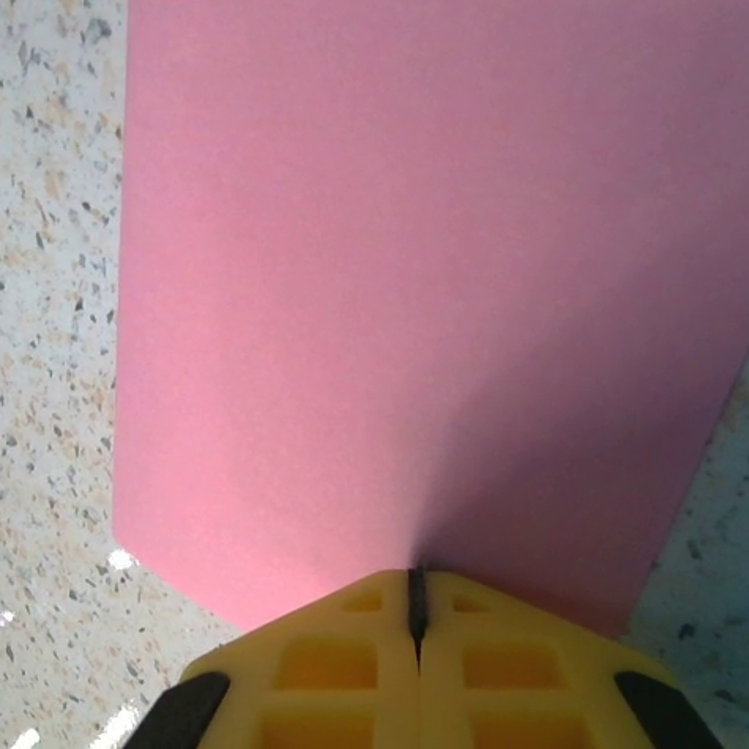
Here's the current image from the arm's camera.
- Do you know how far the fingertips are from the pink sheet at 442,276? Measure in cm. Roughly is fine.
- 5 centimeters
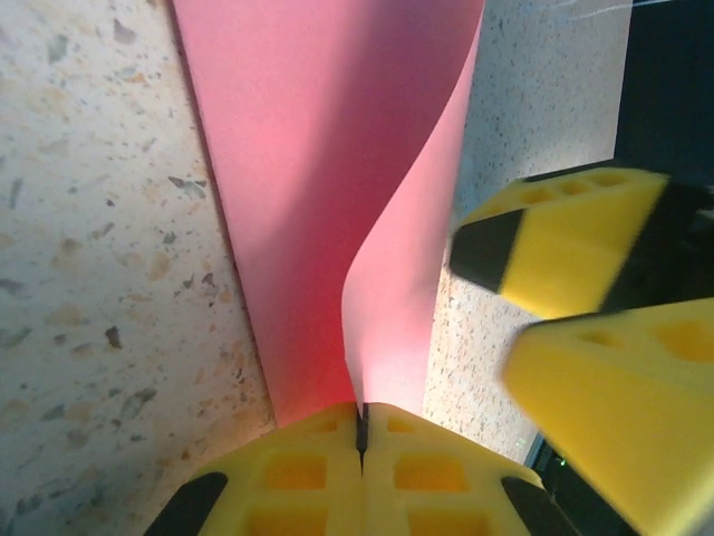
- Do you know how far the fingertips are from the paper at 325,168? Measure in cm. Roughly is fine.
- 5 centimeters
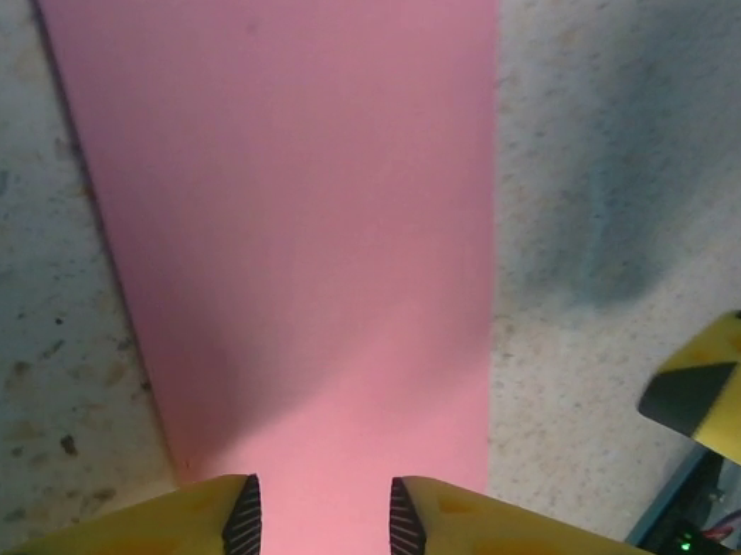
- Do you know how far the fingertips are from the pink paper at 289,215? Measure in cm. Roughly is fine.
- 5 centimeters
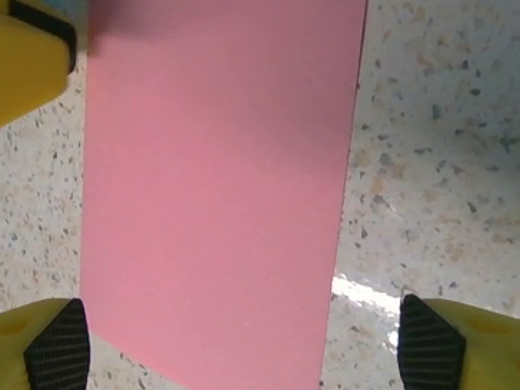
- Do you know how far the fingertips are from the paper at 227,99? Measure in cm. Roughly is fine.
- 7 centimeters
